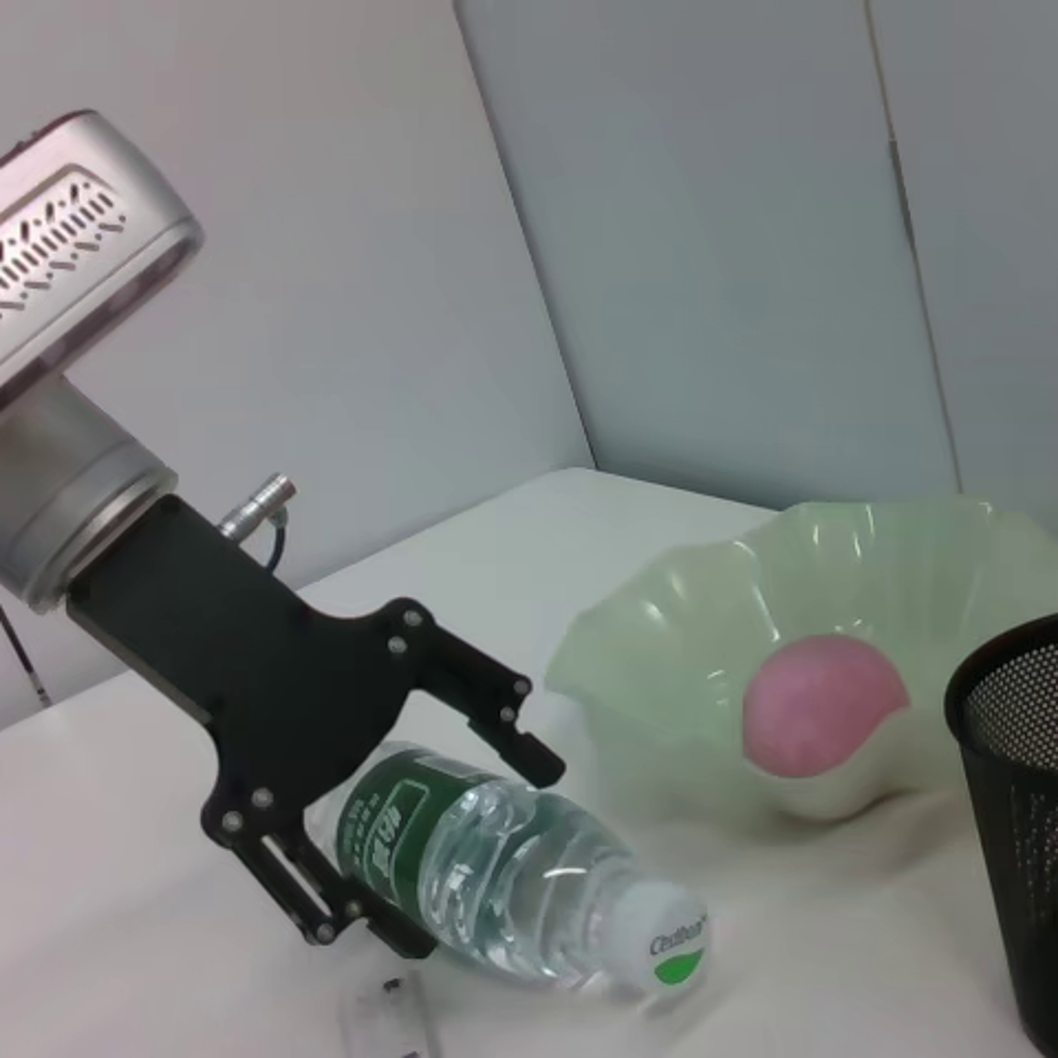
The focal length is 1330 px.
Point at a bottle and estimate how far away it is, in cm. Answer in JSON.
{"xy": [510, 867], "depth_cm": 44.3}
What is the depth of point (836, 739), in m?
0.475
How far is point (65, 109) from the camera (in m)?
0.766
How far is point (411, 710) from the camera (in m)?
0.680
